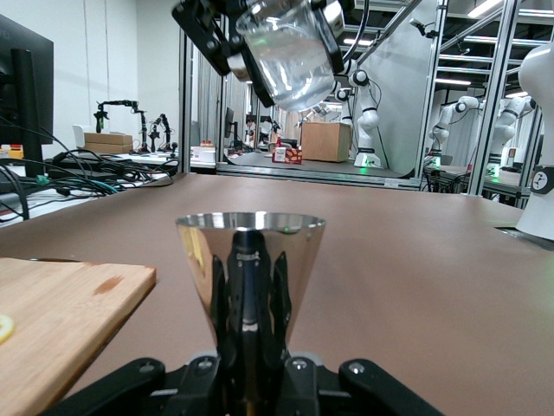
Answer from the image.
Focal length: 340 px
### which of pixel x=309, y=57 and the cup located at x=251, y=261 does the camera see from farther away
pixel x=309, y=57

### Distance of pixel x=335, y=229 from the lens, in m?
0.657m

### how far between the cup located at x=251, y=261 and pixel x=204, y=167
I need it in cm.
181.8cm

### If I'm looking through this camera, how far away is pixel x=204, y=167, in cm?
185.4cm

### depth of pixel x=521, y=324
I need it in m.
0.335m

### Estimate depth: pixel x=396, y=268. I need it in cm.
46.8cm

